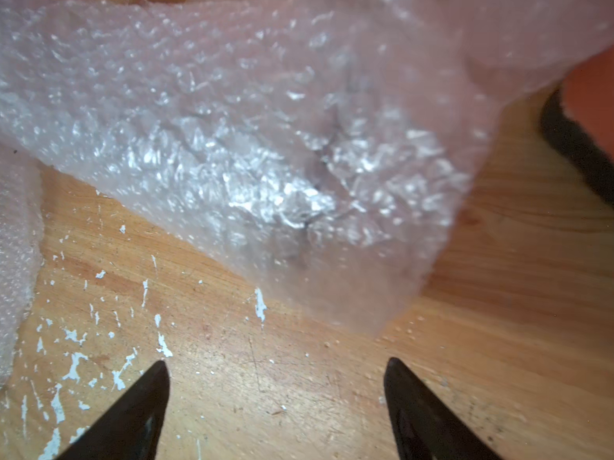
Q1. Need depth of point [220, 76] from the camera.
A1. 81 millimetres.

Q2. Is the gap between the camera and point [562, 406] smaller than 82 millimetres? Write 1 for yes and 0 for no.
A2. 0

Q3. depth of point [255, 213]
A3. 84 millimetres.

Q4. between point [225, 379] and point [158, 39] which is further from camera
A4. Point [225, 379].

Q5. How far is point [573, 237] from me, looking through this camera?
A5. 149 millimetres.

Q6. What's the depth of point [130, 135] in this frame?
A6. 90 millimetres.

Q7. Judging from the image, how far is point [573, 237] from point [220, 76]?
A7. 182 millimetres.

